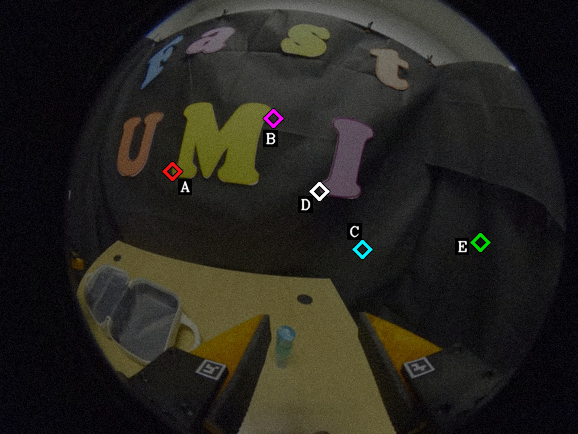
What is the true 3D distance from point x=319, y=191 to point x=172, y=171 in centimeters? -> 54.5
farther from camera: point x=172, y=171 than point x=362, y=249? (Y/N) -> N
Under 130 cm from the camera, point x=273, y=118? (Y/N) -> Y
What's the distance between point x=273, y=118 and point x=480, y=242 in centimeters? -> 93.2
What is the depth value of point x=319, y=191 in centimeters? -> 77.1
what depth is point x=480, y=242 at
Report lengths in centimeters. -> 58.4
